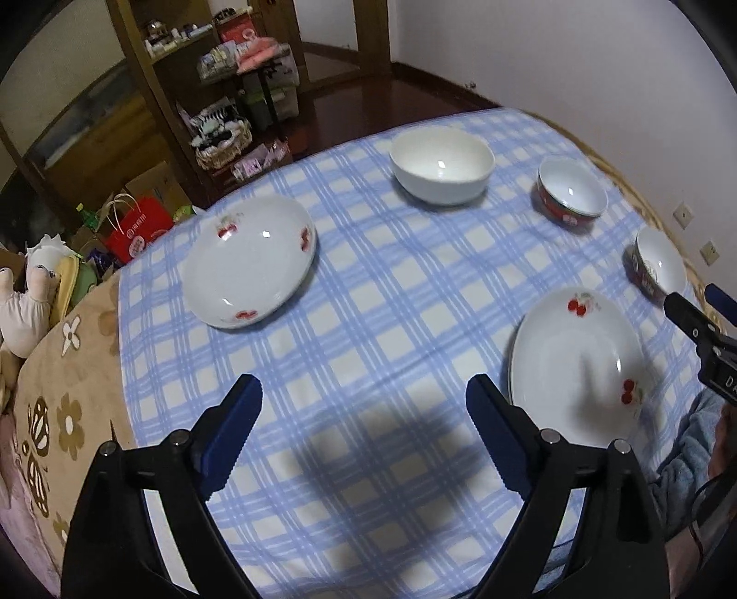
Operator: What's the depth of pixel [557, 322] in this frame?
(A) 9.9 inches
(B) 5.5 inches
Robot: A
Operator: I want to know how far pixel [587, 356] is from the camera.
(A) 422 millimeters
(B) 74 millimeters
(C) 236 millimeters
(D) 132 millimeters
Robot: C
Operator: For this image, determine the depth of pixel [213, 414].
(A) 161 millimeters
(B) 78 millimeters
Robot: B
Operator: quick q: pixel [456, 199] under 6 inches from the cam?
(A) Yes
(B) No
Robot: B
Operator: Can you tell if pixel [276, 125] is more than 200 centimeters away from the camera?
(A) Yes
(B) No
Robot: B
